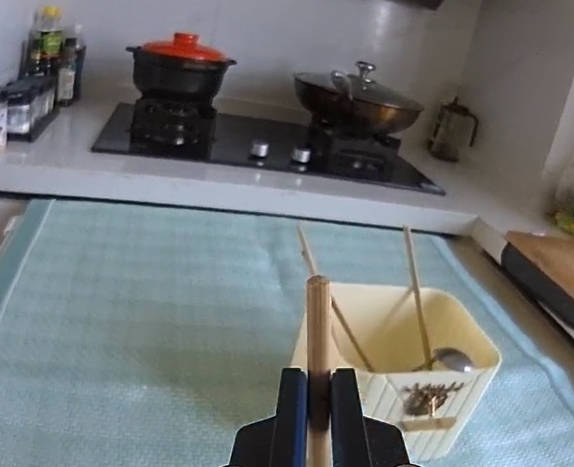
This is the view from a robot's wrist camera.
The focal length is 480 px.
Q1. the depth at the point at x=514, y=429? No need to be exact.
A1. 486 mm.

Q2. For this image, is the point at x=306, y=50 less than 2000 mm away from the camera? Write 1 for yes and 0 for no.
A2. 1

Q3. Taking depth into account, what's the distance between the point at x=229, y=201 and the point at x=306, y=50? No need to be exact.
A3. 682 mm.

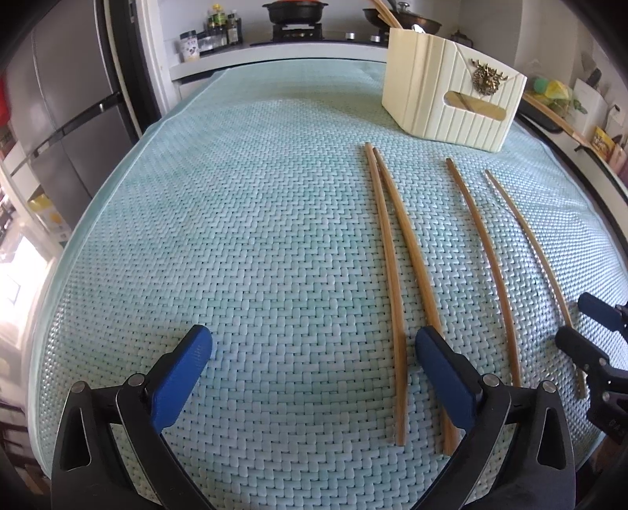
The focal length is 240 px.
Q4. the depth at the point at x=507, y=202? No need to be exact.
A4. 171 mm.

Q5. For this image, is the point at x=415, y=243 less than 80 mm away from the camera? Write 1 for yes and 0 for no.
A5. 0

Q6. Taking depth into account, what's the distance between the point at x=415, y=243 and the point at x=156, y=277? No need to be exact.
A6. 164 mm.

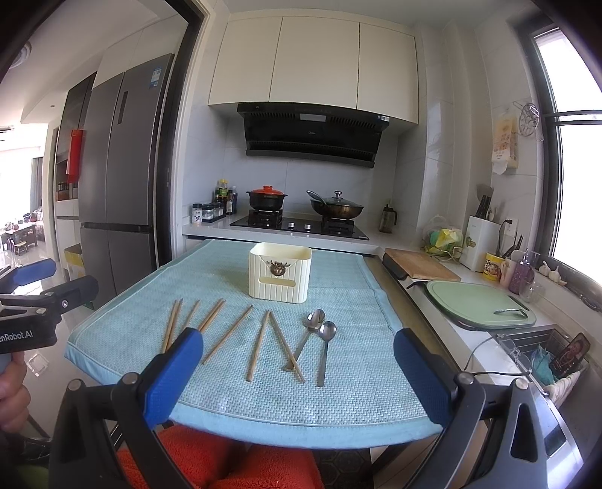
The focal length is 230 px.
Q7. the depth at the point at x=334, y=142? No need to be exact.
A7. 1343 mm.

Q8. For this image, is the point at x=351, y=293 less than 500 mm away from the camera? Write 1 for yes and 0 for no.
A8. 0

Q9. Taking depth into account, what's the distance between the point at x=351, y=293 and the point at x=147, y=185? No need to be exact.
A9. 1149 mm.

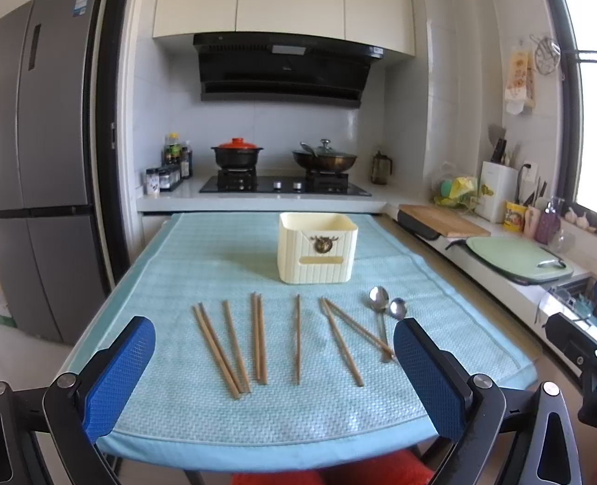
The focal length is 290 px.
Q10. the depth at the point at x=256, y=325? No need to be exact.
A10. 469 mm.

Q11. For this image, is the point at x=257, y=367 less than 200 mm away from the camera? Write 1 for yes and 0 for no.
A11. 0

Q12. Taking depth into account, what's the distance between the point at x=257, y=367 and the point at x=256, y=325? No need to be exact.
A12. 100 mm.

